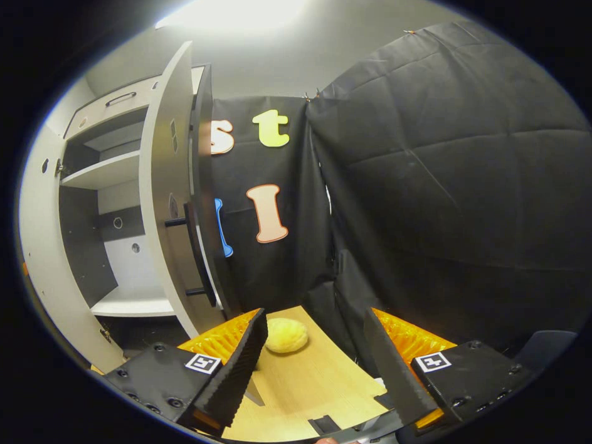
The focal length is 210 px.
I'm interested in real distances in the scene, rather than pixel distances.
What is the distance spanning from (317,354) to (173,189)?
2.302 ft

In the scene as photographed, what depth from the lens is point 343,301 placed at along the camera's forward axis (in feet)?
3.237

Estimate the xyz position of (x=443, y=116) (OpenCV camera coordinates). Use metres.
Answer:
(0.389, -0.336, 0.372)

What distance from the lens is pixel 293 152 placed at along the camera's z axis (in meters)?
1.066

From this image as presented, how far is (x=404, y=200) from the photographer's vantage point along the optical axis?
1.915 ft

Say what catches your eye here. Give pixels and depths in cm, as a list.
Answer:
- wooden table [314,379]: 43.9 cm

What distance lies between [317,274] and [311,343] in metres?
0.481

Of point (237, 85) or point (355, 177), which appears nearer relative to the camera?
point (355, 177)

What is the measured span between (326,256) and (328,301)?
0.295m

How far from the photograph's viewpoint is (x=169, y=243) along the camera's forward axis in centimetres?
18.4

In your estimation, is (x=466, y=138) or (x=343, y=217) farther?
(x=343, y=217)

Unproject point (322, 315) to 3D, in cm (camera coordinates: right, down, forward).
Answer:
(13.9, 60.9, 105.0)

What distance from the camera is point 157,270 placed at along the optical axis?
0.511ft

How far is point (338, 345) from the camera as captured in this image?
100.6cm

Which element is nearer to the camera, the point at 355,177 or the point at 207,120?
the point at 207,120

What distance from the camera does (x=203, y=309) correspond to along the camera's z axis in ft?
0.804

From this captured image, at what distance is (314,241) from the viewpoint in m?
1.068

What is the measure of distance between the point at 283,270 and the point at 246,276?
0.204m
